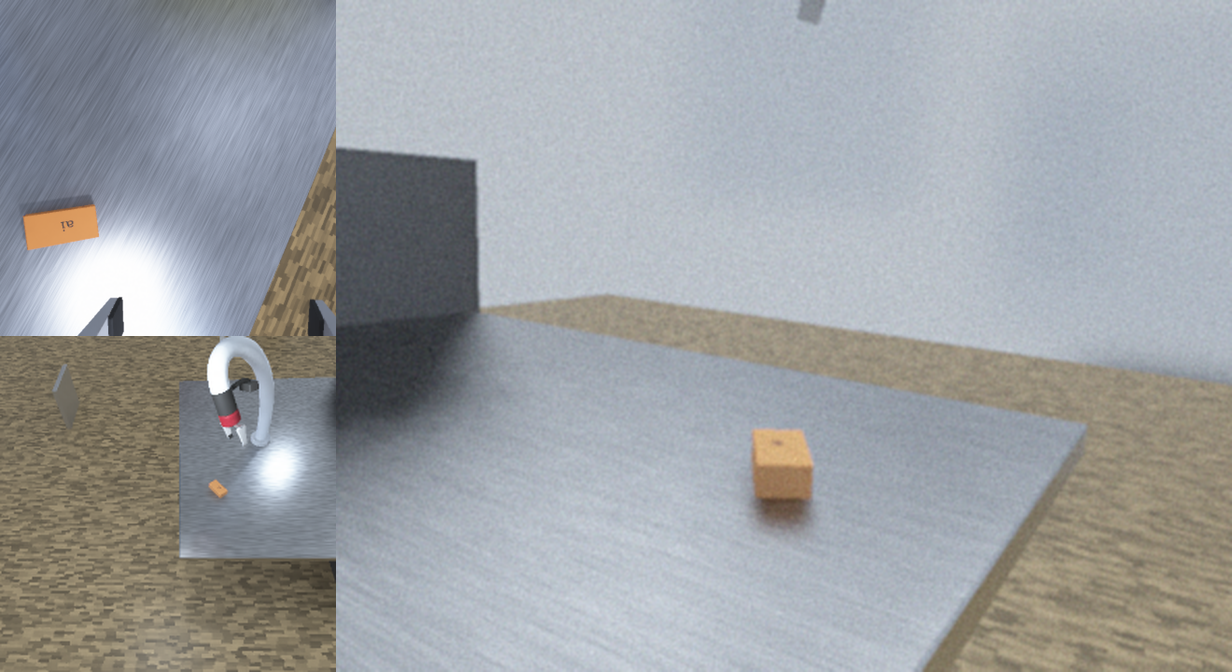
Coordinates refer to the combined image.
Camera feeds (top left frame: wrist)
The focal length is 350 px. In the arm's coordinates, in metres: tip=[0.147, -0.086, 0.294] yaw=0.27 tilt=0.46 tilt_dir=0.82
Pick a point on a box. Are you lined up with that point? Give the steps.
Box: at (60, 226)
Spot straight below the gripper: (116, 223)
Error right in the picture: about -0.063 m
Error up in the picture: about 0.002 m
Picture right, in the arm's axes = (cos(yaw), sin(yaw)) = (cos(0.27), sin(0.27)) = (0.964, 0.267)
Picture up, in the arm's axes = (-sin(yaw), cos(yaw)) = (-0.267, 0.964)
Move = error right * picture right + error up * picture up = -0.063 * (0.964, 0.267) + 0.002 * (-0.267, 0.964) = (-0.061, -0.015) m
New position = tip + move = (0.147, -0.086) + (-0.061, -0.015) = (0.086, -0.101) m
Length of the move = sqrt((-0.061)^2 + (-0.015)^2) = 0.063 m
Lined up (within 0.02 m)? 0.063 >= 0.02, so no
